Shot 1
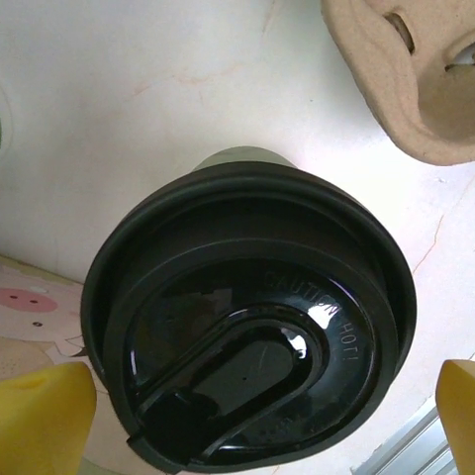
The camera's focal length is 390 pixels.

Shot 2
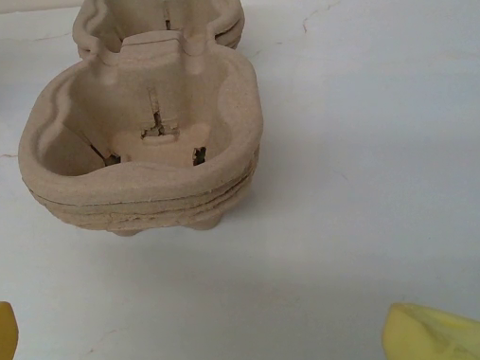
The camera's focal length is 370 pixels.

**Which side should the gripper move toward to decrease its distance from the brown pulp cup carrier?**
left

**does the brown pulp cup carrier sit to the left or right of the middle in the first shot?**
right

